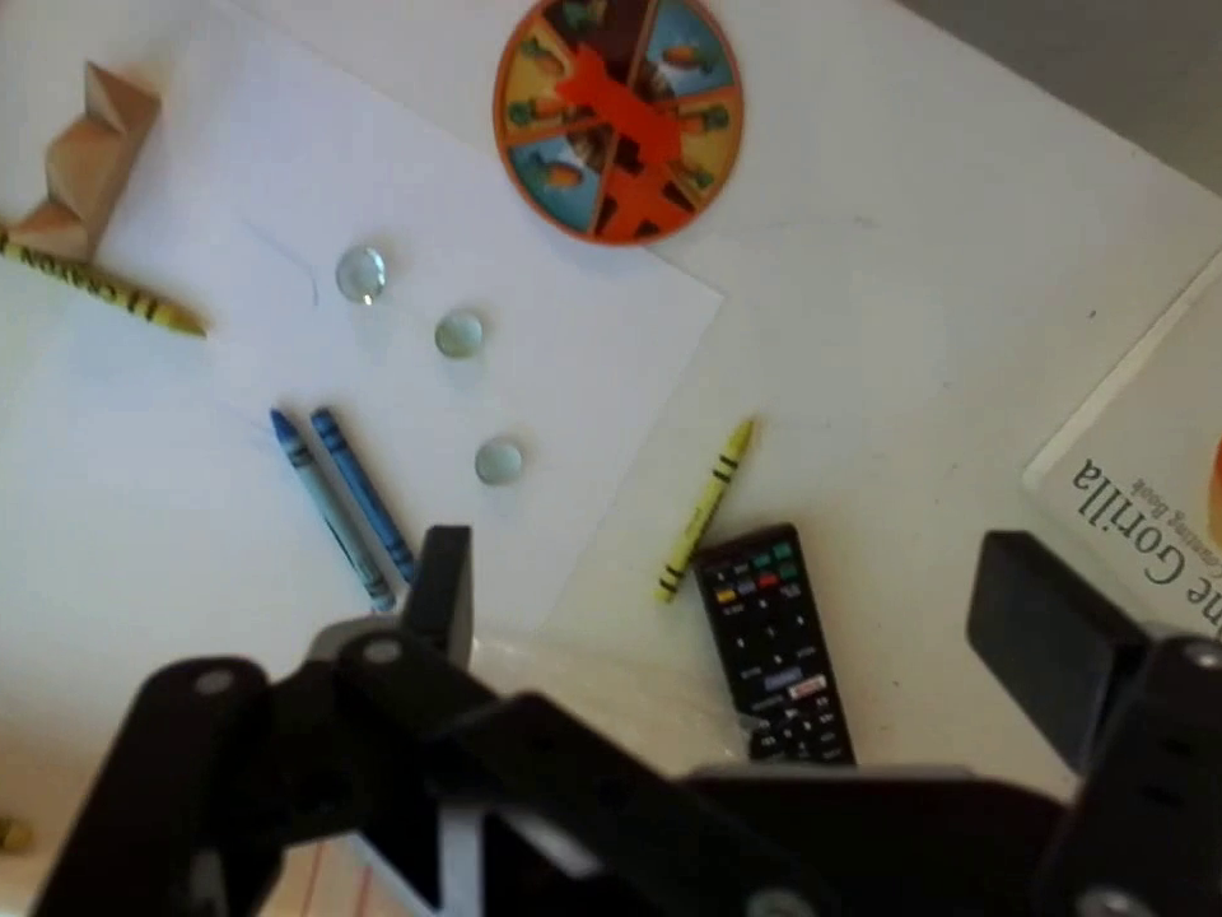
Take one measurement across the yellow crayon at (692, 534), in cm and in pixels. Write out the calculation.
Actual size ≈ 8.8 cm
Edges: (659, 601), (751, 416)
Apparent size = √((751 - 659)² + (601 - 416)²) = 207 px
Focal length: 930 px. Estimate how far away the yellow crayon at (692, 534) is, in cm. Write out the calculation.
Distance = focal length × actual size / apparent size = 930 × 8.8 / 207 = 39.5 cm
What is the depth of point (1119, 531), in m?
0.43
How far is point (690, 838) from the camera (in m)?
0.08
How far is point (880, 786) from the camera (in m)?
0.10
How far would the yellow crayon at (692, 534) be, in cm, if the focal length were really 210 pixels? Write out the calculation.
Distance = focal length × actual size / apparent size = 210 × 8.8 / 207 = 8.9 cm
